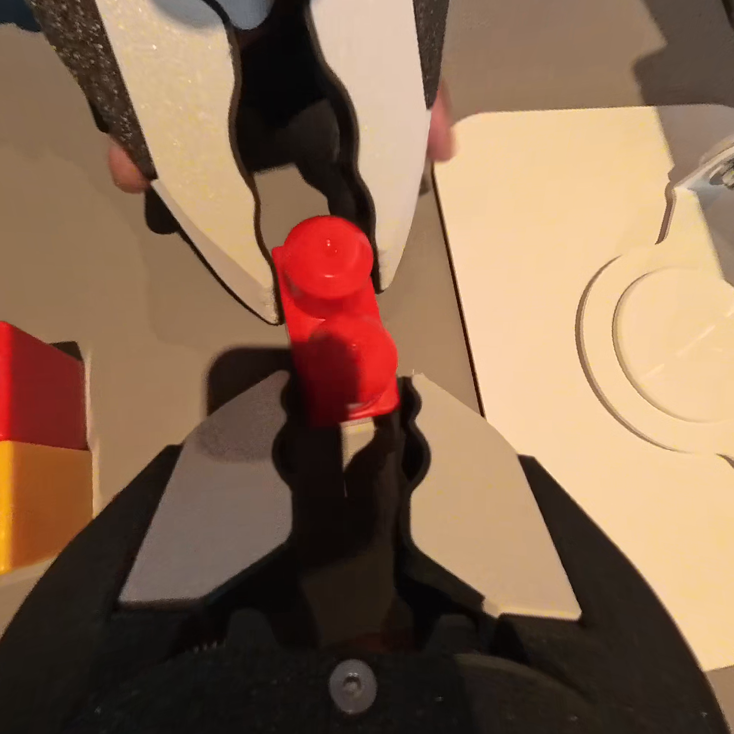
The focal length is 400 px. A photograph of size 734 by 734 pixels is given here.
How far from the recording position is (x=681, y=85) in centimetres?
21.5

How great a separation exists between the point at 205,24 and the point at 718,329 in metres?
0.196

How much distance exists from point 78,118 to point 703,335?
25.8cm

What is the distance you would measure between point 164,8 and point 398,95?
59 mm

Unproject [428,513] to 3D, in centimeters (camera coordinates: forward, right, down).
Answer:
(7.7, 1.2, 2.9)

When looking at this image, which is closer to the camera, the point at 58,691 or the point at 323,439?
the point at 58,691

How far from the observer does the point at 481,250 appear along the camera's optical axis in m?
0.170

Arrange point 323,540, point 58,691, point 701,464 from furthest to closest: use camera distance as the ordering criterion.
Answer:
point 701,464
point 323,540
point 58,691

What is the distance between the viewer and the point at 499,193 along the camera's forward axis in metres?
0.179

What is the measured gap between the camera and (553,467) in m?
0.148

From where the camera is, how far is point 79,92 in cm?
16.7

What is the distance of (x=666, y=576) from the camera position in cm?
14.2

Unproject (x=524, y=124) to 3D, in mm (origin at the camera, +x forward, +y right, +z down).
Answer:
(191, 68, -104)

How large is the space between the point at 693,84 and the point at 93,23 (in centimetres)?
25.6

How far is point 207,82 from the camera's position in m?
0.105

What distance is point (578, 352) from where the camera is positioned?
16.3cm

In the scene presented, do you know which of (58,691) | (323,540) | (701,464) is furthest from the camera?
(701,464)

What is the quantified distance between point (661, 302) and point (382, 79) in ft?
0.429

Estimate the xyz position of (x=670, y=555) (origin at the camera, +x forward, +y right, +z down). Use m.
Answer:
(0.145, 0.109, 0.069)

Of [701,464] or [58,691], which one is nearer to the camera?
[58,691]

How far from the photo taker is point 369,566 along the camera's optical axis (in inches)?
5.18
